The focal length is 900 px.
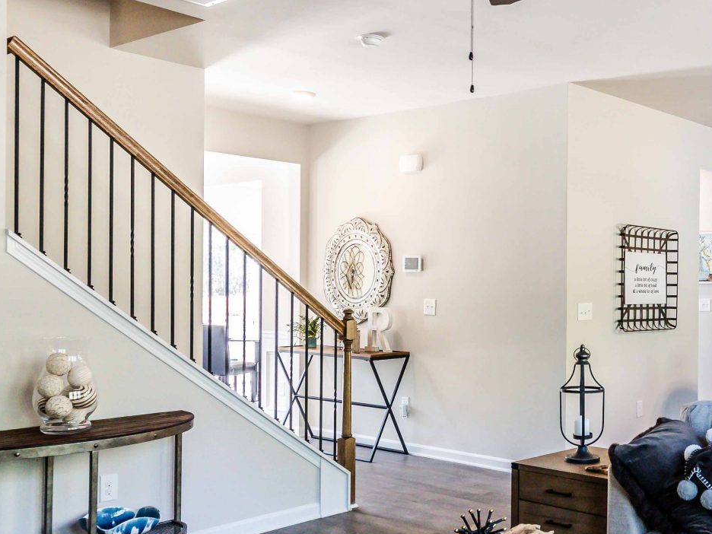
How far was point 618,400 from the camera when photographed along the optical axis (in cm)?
601

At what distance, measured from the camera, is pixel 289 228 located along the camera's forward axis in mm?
8148

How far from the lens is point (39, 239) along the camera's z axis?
191 inches

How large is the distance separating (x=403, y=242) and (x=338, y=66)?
5.46 feet

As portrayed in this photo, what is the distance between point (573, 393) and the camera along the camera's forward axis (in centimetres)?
567

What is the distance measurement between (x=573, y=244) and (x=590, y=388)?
4.34 ft

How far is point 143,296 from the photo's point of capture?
541 cm

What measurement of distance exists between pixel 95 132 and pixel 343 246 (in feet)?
7.99

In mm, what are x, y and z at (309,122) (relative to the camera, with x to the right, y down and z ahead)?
(-302, -1168, 7589)

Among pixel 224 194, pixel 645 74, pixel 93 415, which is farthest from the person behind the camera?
pixel 224 194

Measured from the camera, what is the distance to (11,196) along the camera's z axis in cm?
490

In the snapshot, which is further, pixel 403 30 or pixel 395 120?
pixel 395 120

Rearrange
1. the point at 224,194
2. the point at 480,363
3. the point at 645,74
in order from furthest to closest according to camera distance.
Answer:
the point at 224,194 → the point at 480,363 → the point at 645,74

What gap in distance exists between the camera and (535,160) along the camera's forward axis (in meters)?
5.89

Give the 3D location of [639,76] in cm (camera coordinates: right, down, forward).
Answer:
(176, -118, 534)

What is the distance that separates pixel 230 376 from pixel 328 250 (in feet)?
4.93

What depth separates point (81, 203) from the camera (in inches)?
207

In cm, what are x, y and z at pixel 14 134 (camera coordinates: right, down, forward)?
(-160, -64, 492)

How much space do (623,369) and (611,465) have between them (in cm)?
324

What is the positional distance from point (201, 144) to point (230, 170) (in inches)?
123

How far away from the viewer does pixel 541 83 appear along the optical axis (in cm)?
575

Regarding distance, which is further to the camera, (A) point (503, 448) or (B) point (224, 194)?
(B) point (224, 194)

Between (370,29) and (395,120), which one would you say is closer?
(370,29)
